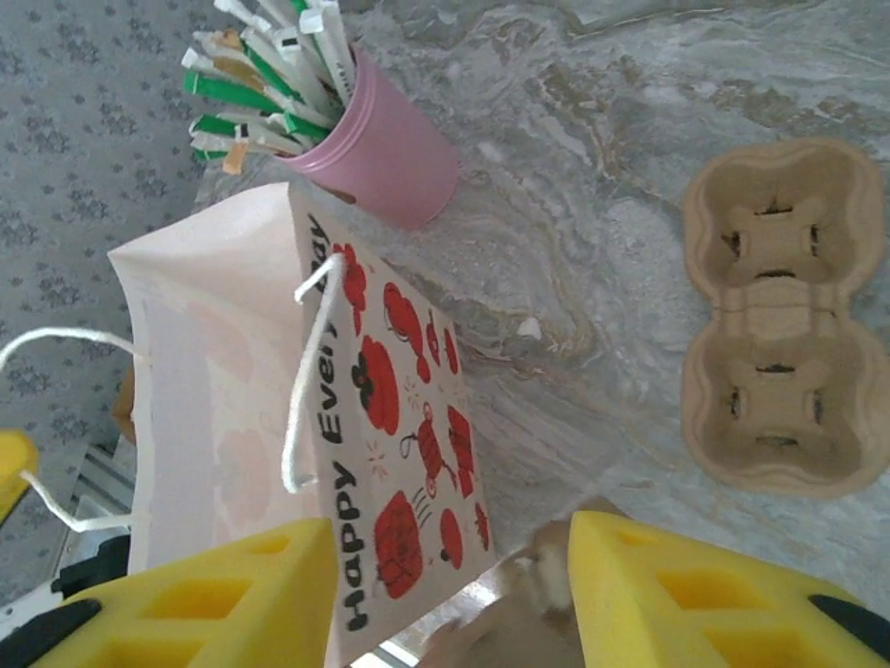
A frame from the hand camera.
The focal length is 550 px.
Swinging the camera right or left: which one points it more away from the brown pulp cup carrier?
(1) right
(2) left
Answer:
2
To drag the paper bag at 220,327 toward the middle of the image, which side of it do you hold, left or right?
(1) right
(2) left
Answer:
1
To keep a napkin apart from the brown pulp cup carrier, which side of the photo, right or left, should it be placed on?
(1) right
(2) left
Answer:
2
